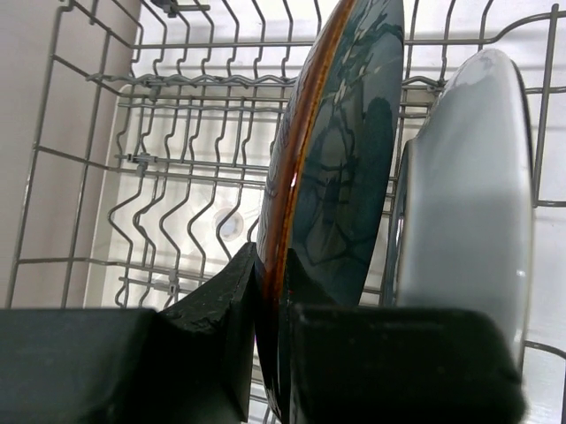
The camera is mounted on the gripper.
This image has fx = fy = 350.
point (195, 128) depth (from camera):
36.8 cm
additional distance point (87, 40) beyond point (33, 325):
35.7 cm
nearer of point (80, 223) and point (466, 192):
Point (466, 192)
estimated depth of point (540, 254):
31.9 cm
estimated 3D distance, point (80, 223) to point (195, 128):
16.8 cm
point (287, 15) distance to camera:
36.2 cm
